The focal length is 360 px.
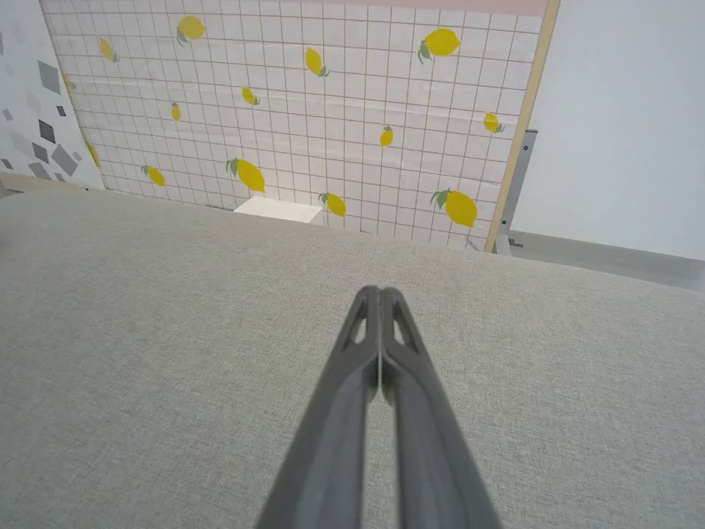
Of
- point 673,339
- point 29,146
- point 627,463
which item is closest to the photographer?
point 627,463

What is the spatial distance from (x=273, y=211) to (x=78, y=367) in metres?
0.767

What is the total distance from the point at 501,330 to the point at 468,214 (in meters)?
0.652

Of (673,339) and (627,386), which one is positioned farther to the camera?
(673,339)

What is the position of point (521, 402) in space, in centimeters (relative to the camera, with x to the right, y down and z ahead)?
(12.2, 10.0, 25.6)

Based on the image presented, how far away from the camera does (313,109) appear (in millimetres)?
891

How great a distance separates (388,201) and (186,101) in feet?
1.983

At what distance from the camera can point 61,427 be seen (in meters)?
0.238

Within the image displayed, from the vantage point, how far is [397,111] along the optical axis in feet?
2.739

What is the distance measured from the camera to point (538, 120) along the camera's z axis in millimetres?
907

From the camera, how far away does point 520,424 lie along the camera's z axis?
24.2 cm

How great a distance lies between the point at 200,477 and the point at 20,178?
1.682 m

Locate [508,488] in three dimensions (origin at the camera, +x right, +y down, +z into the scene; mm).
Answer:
(93, 133, 210)

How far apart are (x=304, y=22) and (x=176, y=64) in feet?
1.222

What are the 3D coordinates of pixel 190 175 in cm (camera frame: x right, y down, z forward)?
(-48.9, -27.0, 111.0)

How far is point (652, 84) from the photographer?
796 millimetres

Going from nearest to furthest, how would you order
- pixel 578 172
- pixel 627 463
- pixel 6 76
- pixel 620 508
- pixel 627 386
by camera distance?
pixel 620 508
pixel 627 463
pixel 627 386
pixel 578 172
pixel 6 76

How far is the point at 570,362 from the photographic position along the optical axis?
288 mm

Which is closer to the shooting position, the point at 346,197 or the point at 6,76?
the point at 346,197

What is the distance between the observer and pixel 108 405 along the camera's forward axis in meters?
0.250

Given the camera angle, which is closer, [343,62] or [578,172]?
[343,62]

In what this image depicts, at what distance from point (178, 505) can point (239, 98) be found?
93.7 centimetres

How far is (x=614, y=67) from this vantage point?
80.1 centimetres
